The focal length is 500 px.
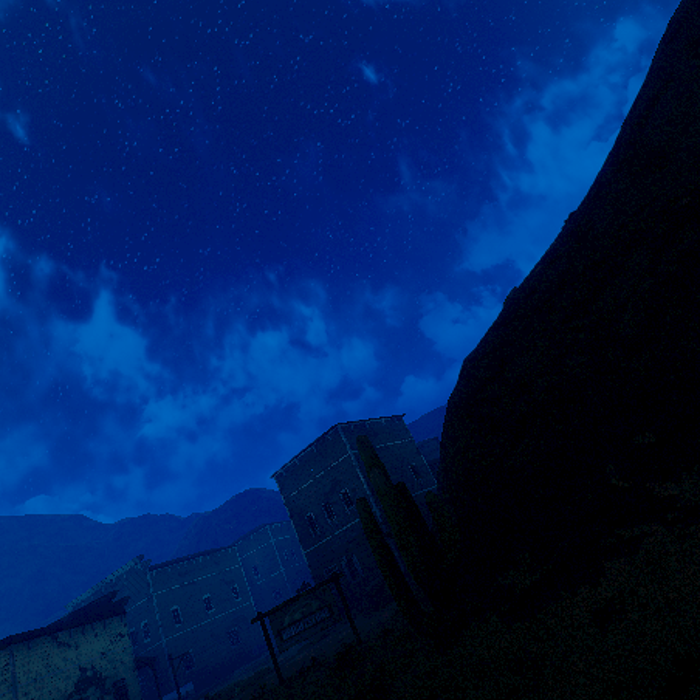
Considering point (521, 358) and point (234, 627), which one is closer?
point (521, 358)

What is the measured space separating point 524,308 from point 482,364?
197 cm

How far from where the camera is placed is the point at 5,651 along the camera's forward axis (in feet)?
95.8

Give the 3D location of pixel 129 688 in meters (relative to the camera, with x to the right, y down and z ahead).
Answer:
(-14.90, 22.58, 35.86)

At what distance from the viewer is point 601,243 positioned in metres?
12.3

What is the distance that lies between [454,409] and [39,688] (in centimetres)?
3100

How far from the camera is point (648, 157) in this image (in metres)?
12.4

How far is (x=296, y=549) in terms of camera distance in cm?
7659

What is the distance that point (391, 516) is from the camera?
32.5 feet

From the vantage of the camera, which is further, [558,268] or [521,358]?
[558,268]

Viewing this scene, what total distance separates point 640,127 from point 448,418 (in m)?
9.43

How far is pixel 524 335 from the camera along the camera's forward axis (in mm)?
13101

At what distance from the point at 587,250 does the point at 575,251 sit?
52 centimetres

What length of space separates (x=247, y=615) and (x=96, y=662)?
81.0ft

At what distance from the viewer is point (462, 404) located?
45.0 ft

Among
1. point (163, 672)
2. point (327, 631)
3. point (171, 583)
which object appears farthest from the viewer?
point (171, 583)

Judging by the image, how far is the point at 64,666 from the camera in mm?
31860

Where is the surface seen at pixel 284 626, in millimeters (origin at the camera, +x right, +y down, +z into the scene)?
(-2194, 9111, 17578)

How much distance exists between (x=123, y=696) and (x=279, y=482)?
1721 centimetres

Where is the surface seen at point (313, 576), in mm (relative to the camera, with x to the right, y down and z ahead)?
(-2597, 16034, 37430)

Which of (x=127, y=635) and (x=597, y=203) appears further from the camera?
(x=127, y=635)

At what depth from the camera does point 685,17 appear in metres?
12.7

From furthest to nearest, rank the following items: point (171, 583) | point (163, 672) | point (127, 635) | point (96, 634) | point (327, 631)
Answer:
point (171, 583) > point (163, 672) > point (127, 635) > point (96, 634) > point (327, 631)
